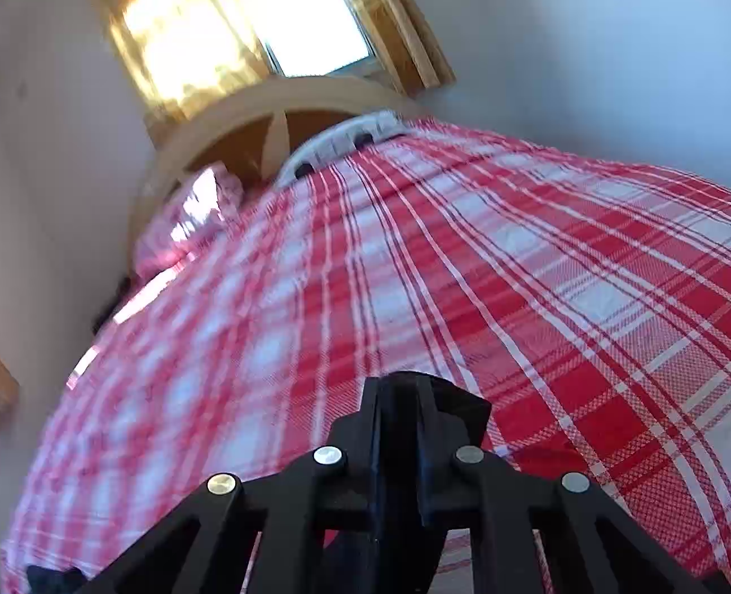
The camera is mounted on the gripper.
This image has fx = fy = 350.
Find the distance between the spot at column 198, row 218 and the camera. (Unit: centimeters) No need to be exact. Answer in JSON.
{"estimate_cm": 127}

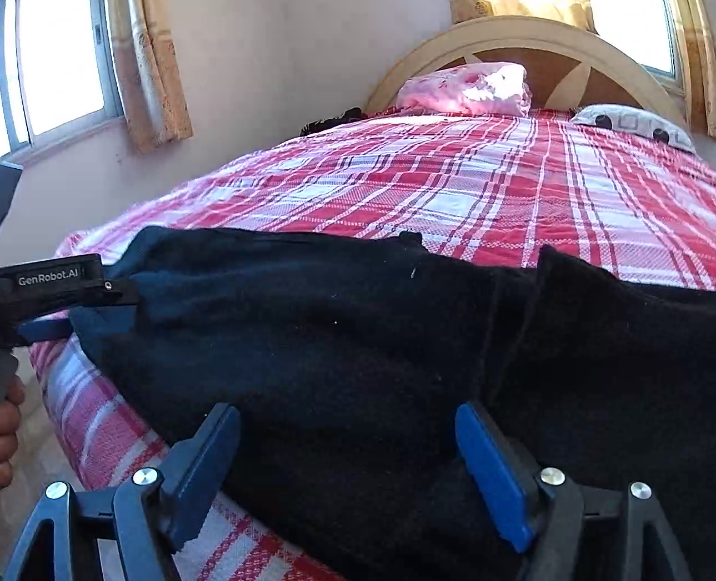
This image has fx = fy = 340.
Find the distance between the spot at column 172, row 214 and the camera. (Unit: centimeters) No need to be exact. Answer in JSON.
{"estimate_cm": 42}

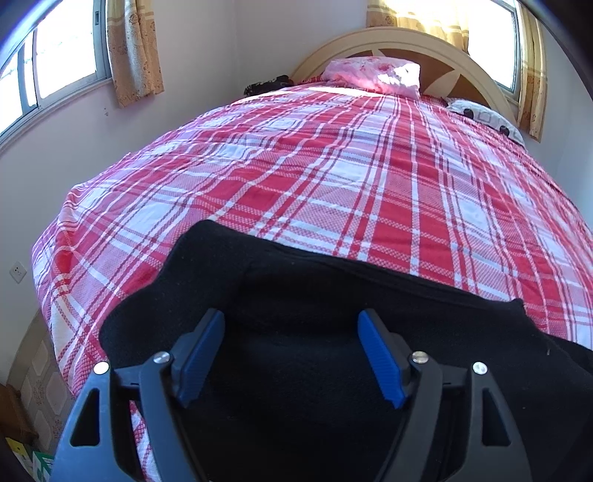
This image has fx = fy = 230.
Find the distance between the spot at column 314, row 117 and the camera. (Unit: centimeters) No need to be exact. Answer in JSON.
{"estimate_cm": 42}

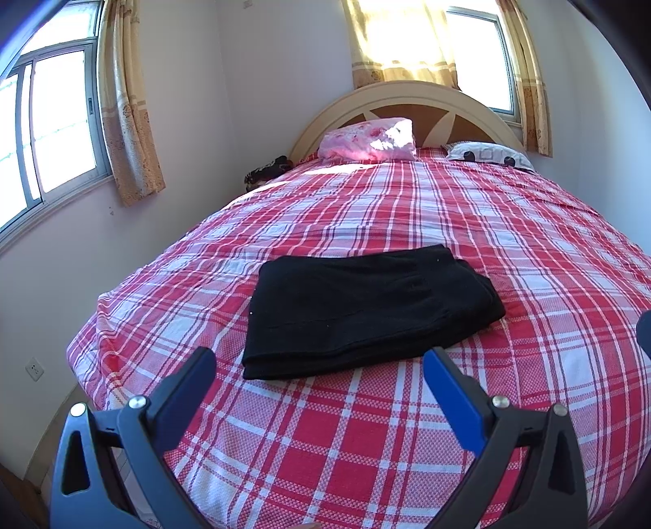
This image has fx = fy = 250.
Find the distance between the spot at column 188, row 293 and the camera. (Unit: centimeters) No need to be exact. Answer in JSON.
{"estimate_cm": 37}

